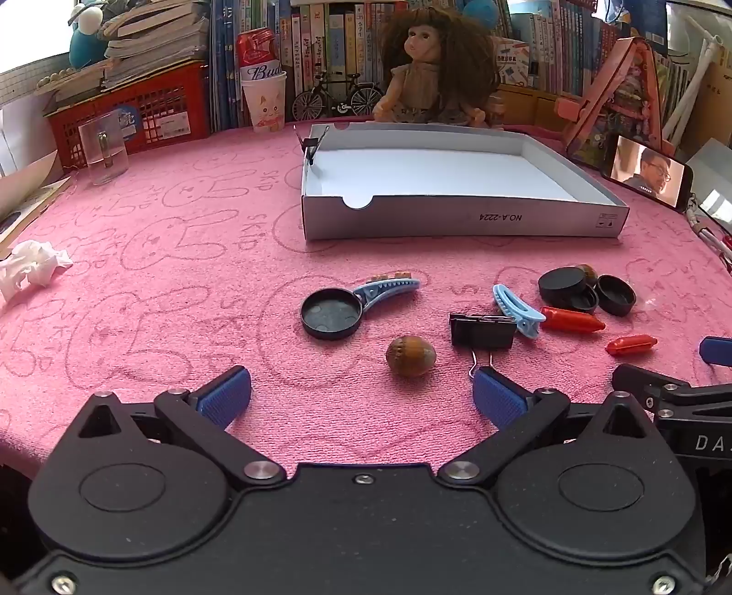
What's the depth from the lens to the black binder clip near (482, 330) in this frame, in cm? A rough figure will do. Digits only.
17
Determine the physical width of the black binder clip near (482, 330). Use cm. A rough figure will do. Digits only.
2
